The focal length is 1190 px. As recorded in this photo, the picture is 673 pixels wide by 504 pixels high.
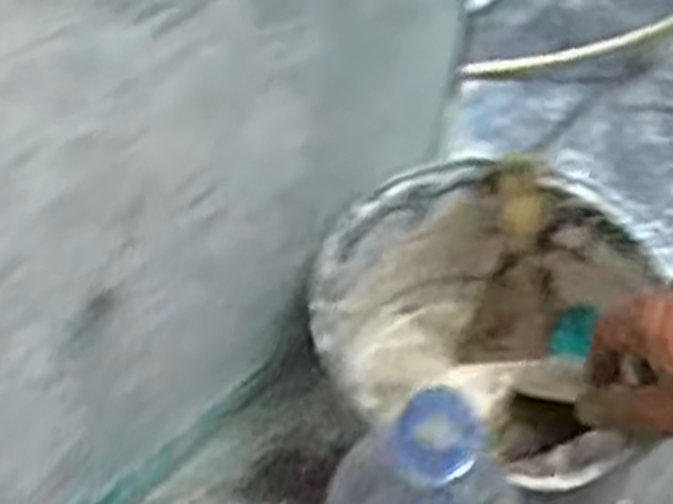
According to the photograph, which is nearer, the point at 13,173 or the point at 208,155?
the point at 13,173

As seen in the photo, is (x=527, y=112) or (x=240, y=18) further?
(x=527, y=112)

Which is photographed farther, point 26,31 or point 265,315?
point 265,315

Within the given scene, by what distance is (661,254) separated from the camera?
753 millimetres

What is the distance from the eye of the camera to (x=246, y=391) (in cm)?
80.2

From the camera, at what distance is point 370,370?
0.881m

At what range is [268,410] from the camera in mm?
815

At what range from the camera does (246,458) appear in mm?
814

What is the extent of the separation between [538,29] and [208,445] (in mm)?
533

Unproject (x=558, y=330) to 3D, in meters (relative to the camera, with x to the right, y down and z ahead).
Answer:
(0.161, 0.057, 0.859)

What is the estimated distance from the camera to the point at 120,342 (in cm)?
66.5

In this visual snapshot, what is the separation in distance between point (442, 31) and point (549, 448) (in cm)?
29.5

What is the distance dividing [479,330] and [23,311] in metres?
0.392

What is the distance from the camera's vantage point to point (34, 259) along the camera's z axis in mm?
559

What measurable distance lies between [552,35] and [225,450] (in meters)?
0.532

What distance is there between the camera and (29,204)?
0.535 metres

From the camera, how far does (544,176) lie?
0.781m

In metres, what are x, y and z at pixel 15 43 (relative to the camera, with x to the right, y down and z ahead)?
(-0.126, -0.082, 0.468)

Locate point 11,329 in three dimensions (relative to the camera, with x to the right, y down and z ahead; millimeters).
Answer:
(-155, 37, 576)

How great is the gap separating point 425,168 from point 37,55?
1.170 feet

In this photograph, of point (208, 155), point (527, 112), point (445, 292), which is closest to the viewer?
point (208, 155)

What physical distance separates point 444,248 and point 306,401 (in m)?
0.143

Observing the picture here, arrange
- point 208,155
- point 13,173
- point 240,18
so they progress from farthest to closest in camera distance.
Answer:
point 208,155
point 240,18
point 13,173
